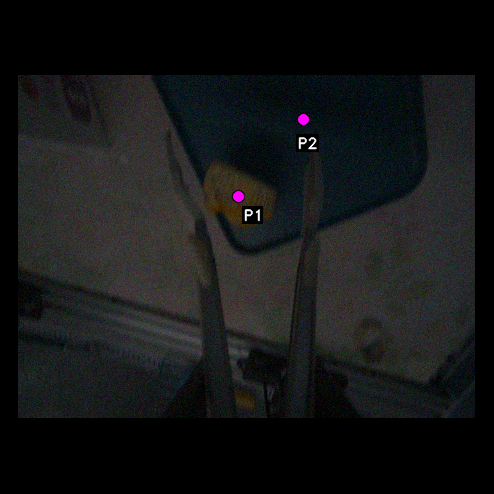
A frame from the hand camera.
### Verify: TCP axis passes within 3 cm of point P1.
No.

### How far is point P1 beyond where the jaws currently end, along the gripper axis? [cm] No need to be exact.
It's 14 cm.

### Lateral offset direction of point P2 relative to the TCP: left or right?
Pretty sure it's right.

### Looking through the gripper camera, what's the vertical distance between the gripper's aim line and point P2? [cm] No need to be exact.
I'd say 12 cm up.

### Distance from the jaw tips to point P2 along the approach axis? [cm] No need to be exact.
Point P2 is 22 cm ahead.

